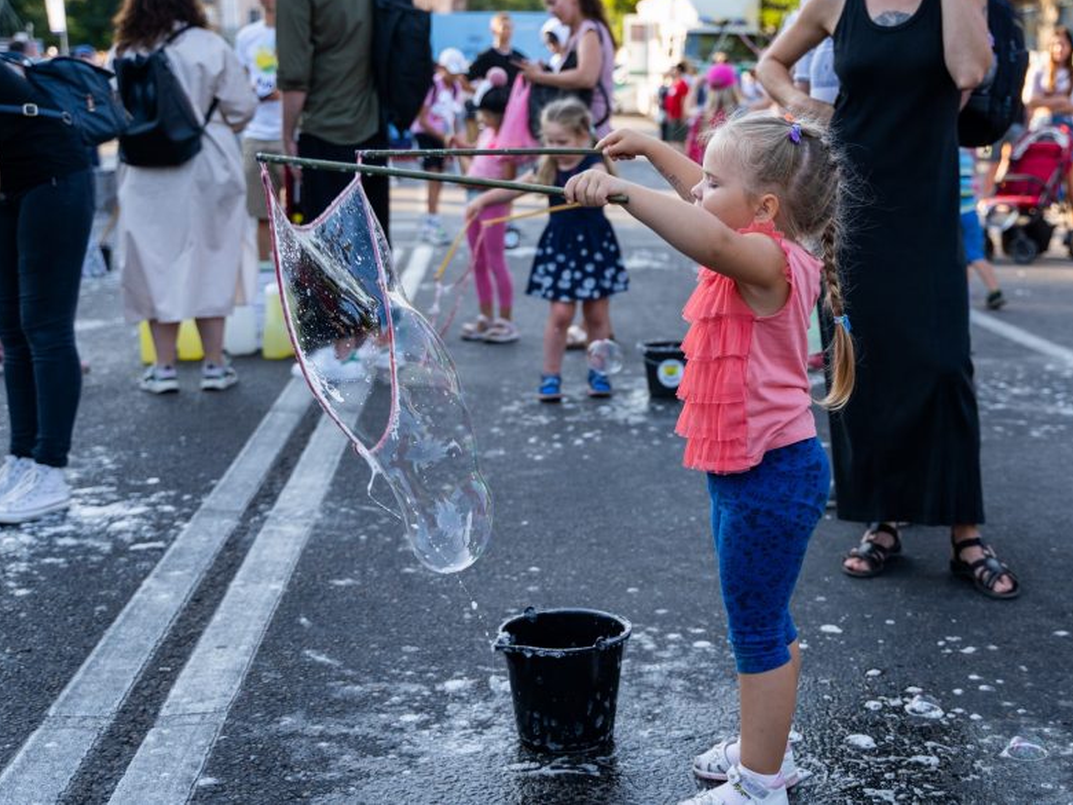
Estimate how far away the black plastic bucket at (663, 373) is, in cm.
698.8
